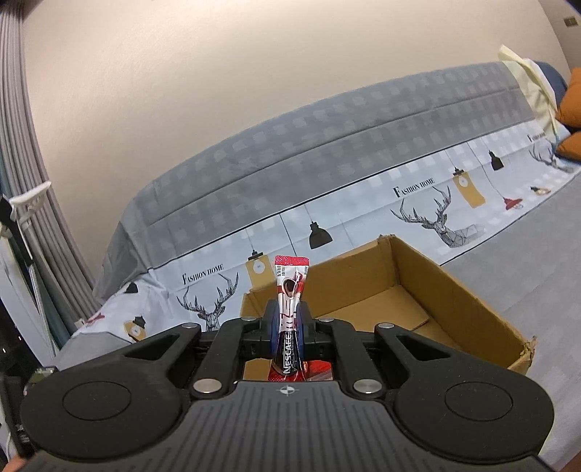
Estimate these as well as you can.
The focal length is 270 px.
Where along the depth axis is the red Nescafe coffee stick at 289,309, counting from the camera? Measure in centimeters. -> 11.6 cm
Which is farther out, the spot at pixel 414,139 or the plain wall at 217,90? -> the plain wall at 217,90
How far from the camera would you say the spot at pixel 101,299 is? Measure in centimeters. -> 76.6 cm
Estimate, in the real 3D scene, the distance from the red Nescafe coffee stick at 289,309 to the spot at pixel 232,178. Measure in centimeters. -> 64.2 cm
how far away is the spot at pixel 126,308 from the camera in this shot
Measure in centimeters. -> 58.6 cm
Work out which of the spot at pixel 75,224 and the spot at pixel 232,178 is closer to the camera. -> the spot at pixel 232,178
